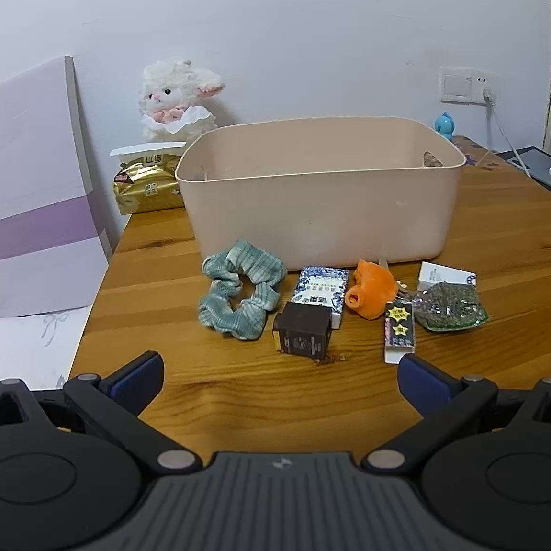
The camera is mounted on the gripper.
A slot cut to match the width of the orange toy is used for the beige plastic bin at <322, 191>. Is the slot too narrow or too wide for it? Format: JSON
Answer:
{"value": "too narrow"}
If one sentence says the orange toy is not left of centre and another says the orange toy is not right of centre, which sentence is correct, the second or the first? Format: JSON
Answer:
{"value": "the first"}
Standing equally far from each, which of the orange toy or the beige plastic bin at <322, 191> would call for the longer focal length to fill the shot? Format: JSON
Answer:
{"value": "the orange toy"}
Which side of the image has the orange toy in it, left or right? Format: JSON
Answer:
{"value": "right"}
